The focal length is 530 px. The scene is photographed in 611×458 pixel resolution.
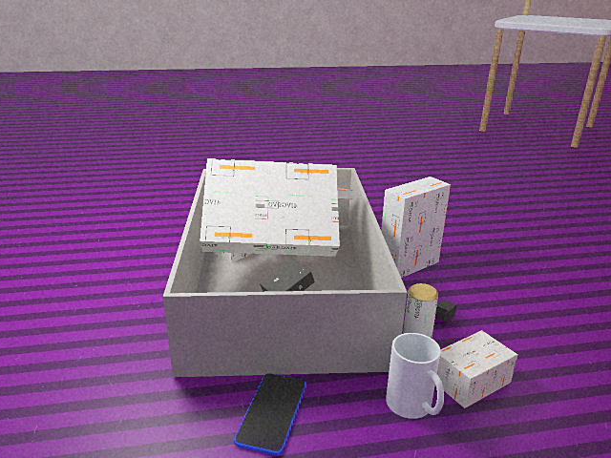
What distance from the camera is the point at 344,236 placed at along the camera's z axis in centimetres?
142.1

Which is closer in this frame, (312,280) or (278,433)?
(278,433)

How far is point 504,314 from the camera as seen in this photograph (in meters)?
1.12

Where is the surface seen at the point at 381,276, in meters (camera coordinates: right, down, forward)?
(0.149, 0.093, 1.039)

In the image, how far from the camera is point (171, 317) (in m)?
0.87

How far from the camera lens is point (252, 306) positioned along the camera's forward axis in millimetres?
872

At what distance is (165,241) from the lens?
4.522ft

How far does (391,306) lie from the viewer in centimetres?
89.0

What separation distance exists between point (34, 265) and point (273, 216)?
0.62 meters

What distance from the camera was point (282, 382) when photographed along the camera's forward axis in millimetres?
912

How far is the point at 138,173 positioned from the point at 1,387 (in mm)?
1040

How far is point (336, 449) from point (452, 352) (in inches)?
10.34

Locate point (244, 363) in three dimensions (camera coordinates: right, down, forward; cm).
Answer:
(-10.6, 23.5, 92.4)

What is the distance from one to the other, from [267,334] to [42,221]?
904mm

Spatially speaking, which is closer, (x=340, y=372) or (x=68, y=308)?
(x=340, y=372)

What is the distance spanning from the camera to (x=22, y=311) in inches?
42.99

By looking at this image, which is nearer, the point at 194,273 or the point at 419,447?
the point at 419,447
